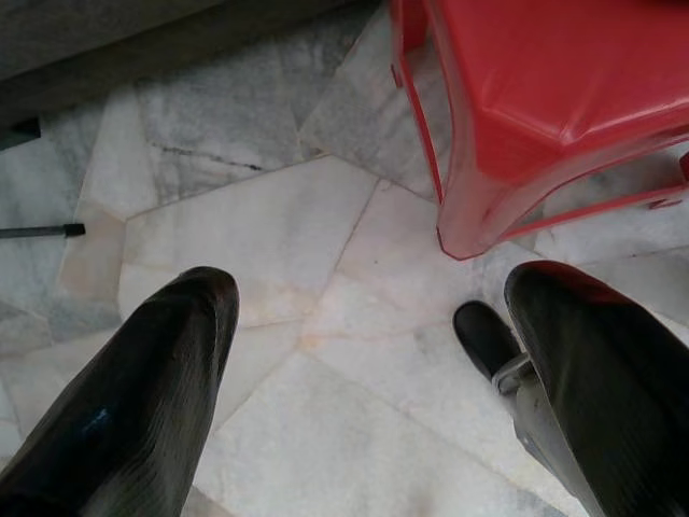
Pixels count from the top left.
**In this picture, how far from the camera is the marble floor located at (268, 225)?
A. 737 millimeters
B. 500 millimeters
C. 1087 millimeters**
A

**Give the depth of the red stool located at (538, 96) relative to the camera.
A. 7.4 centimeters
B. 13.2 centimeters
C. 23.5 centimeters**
C

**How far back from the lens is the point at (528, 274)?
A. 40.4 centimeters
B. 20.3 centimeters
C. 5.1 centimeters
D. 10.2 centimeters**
D

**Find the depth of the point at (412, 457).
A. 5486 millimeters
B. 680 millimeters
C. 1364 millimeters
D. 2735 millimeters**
B

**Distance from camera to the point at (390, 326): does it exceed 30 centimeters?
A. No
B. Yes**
B

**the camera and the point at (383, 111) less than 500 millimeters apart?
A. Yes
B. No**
B

